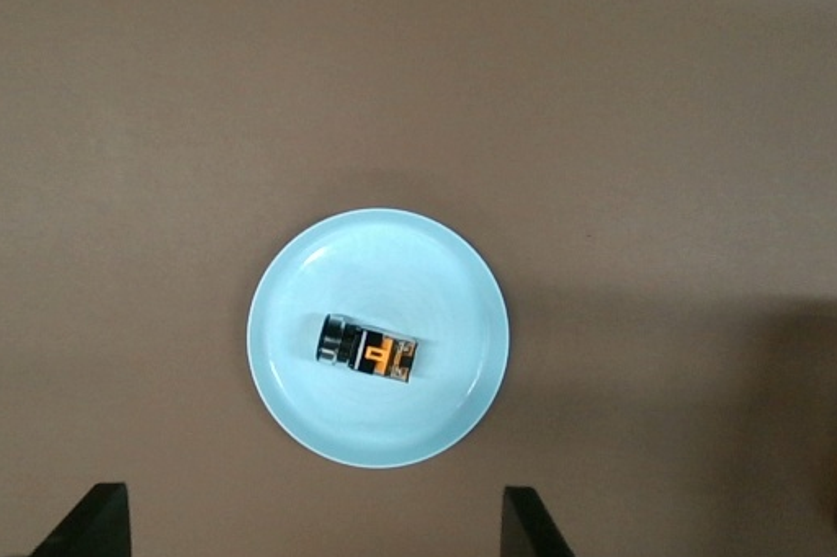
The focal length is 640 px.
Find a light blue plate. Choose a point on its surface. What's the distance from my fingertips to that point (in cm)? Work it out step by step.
Where the fingertips would meet: pixel (315, 520), depth ≈ 16.4 cm
Light blue plate: pixel (391, 270), depth ≈ 46.1 cm
Forward = object depth - fingertip depth = 46.1 - 16.4 = 29.7 cm
Right of the fingertips ≈ 3.7 cm
Down from the fingertips ≈ -7.0 cm
Total distance = √(forward² + right² + down²) = √(29.7² + 3.7² + (-7.0)²) = 30.7 cm
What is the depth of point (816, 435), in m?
0.47
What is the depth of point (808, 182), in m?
0.46
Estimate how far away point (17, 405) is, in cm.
47.2
